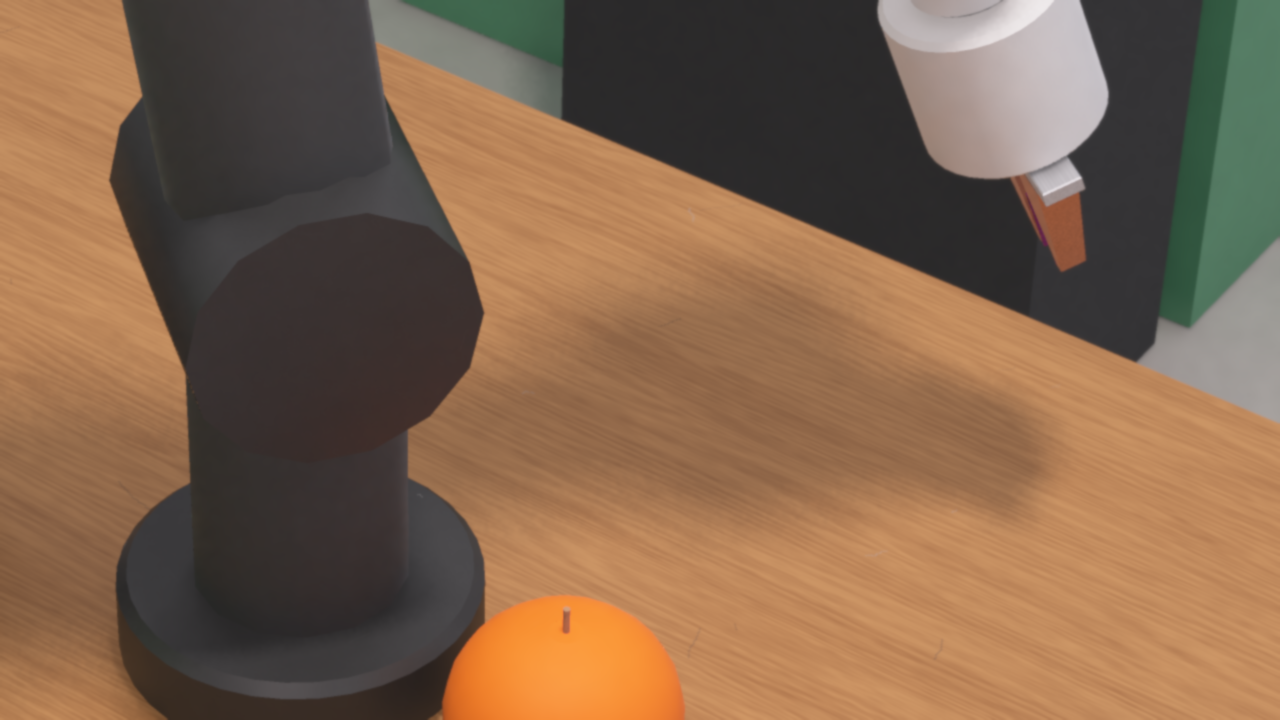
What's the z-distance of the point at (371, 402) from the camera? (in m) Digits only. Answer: 1.37
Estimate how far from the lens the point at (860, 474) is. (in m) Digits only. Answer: 1.58
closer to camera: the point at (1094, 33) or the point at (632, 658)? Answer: point at (632, 658)
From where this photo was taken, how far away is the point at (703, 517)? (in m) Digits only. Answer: 1.56
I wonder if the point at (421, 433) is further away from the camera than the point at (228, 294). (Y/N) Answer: Y.
